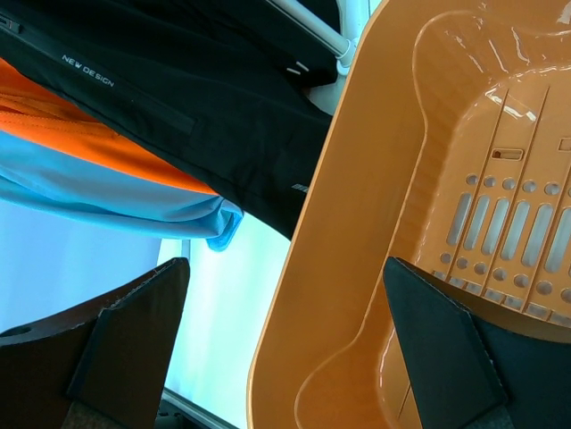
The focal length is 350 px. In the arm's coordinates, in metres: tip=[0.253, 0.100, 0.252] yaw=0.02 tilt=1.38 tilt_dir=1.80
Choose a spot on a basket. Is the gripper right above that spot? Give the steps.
Basket: pixel (429, 179)
Where the gripper would land: (489, 314)
Error right in the image ~ -0.016 m
Error up in the image ~ 0.127 m
Image right, in the arm's axes = (cos(yaw), sin(yaw)) = (cos(0.02), sin(0.02)) = (1.000, 0.020)
Image up, in the arm's axes = (-sin(yaw), cos(yaw)) = (-0.020, 1.000)
Move = error right * image right + error up * image up = -0.016 * (1.000, 0.020) + 0.127 * (-0.020, 1.000) = (-0.019, 0.127) m
Goal = tip + move = (0.253, 0.100) + (-0.019, 0.127) = (0.234, 0.227) m
Length of the move = sqrt((-0.019)**2 + 0.127**2) = 0.128 m
Lined up (within 0.02 m)? 0.128 >= 0.02, so no
